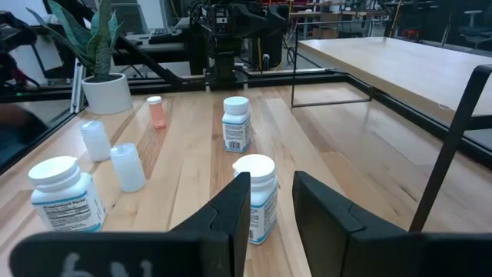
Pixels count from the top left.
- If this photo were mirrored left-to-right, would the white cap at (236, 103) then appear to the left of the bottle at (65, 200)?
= yes
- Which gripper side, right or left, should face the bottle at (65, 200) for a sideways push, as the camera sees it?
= left
